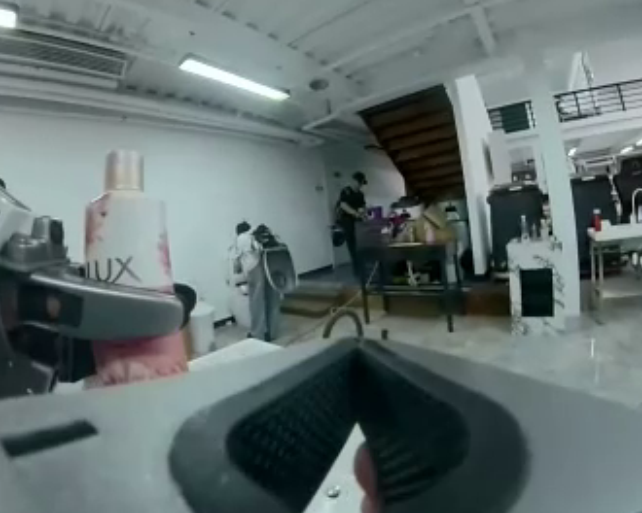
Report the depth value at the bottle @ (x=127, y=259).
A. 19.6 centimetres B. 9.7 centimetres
A
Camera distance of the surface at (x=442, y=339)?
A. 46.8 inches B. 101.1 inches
B
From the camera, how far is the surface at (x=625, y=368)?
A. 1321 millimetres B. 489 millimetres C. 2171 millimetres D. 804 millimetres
A
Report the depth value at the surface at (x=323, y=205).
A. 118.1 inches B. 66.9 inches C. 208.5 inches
C
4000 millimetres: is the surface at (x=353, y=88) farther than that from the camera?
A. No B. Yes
A
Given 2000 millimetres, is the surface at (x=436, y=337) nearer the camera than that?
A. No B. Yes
A
